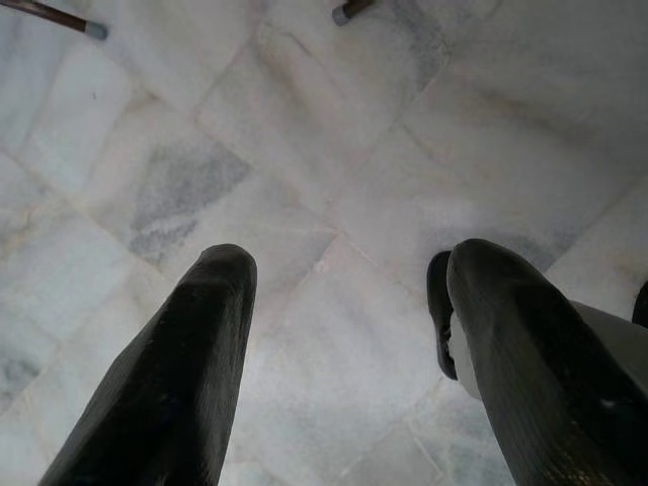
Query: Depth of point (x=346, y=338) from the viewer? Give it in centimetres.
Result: 66.3 cm
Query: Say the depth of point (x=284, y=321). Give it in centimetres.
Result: 68.0 cm
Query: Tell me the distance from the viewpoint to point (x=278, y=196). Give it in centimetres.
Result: 67.7 cm
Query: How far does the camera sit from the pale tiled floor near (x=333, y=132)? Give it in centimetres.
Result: 66.3 cm
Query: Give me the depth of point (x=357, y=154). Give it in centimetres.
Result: 65.6 cm
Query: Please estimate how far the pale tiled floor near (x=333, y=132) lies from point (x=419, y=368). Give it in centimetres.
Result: 39.8 cm
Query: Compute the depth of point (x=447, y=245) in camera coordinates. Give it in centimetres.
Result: 63.7 cm
